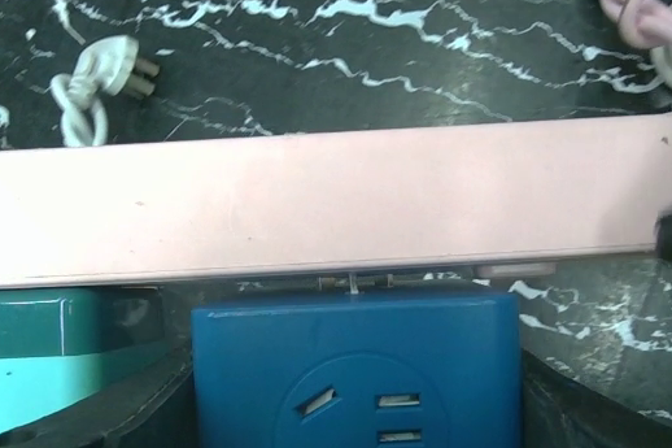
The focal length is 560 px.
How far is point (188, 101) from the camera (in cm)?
33.6
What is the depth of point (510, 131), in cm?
10.5
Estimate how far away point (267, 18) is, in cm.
32.9
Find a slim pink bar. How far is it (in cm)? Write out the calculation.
Position in the image: (395, 199)
Edges: (267, 138), (274, 274)
Span in the image = √((274 − 267)² + (274 − 138)²) = 136 px
Real span ≈ 2.6 cm
Depth = focal length × real span / span in the image = 560 × 2.6 / 136 = 10.7 cm
